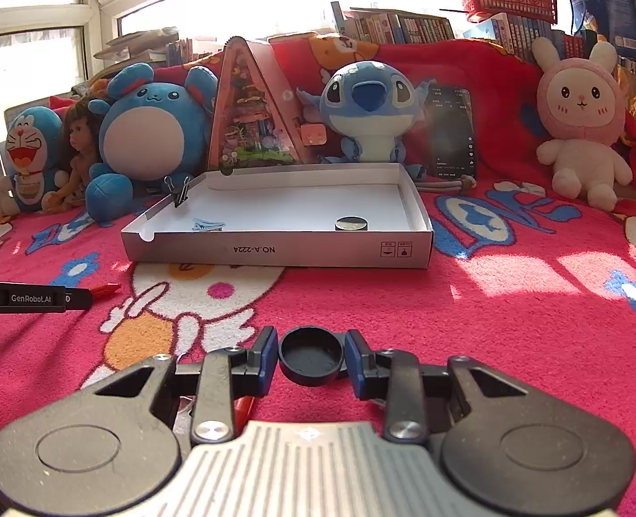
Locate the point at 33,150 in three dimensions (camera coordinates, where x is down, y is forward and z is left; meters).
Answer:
(-0.225, 0.475, 0.593)

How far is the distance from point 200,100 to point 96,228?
0.27 m

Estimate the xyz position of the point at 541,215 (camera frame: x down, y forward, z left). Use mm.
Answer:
(-53, 350, -283)

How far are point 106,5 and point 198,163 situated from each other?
0.78 meters

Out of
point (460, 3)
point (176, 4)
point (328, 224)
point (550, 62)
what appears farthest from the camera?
point (176, 4)

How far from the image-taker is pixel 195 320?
23.1 cm

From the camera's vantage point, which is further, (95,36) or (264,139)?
(95,36)

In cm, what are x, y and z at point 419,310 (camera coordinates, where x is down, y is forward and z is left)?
(3.8, 23.1, -7.3)

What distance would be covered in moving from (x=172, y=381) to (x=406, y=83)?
48.0cm

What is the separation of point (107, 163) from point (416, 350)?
0.54m

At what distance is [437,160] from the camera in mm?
499

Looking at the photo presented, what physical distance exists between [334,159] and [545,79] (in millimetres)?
390

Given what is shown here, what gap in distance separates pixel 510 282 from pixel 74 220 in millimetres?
607

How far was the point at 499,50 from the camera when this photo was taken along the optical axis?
418 millimetres

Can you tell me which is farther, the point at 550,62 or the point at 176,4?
the point at 176,4

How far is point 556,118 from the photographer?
39.2 centimetres

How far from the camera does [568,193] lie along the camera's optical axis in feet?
1.25

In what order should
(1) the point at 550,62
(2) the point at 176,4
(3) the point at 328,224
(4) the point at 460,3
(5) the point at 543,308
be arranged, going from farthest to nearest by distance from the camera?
1. (2) the point at 176,4
2. (4) the point at 460,3
3. (1) the point at 550,62
4. (3) the point at 328,224
5. (5) the point at 543,308

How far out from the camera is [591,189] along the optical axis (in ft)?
1.21

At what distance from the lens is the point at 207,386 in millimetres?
74

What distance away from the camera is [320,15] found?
2.127 ft

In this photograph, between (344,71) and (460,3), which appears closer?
(344,71)

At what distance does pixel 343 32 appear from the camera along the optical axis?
20.05 inches
